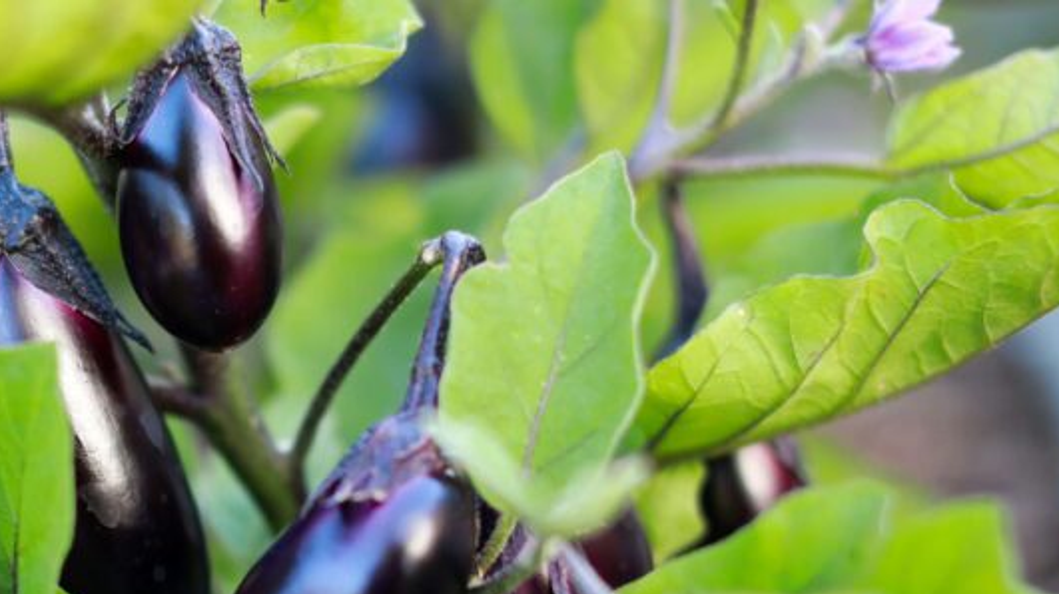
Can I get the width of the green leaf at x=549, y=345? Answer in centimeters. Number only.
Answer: 4.6
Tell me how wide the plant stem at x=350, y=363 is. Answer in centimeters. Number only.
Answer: 0.5
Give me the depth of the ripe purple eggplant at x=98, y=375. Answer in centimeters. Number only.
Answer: 62.4
